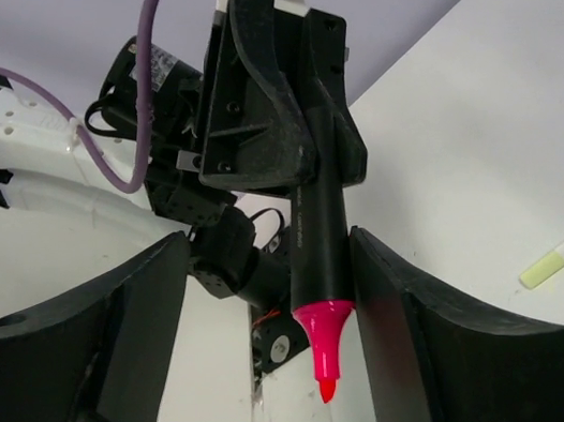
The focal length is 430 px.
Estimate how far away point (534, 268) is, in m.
0.30
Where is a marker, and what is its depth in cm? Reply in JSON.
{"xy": [322, 285], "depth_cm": 12.5}
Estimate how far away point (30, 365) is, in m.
0.06
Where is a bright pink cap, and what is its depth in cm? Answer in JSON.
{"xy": [322, 319], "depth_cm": 12.3}
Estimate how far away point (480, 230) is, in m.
0.36
